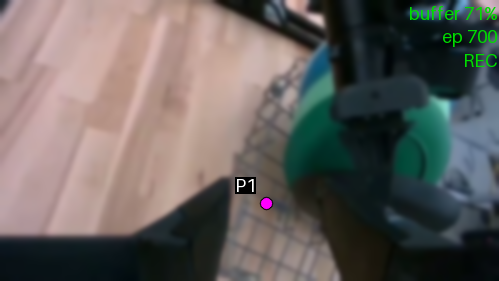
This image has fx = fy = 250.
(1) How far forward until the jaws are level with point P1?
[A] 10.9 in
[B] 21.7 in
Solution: A
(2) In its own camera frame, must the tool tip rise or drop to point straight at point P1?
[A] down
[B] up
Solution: A
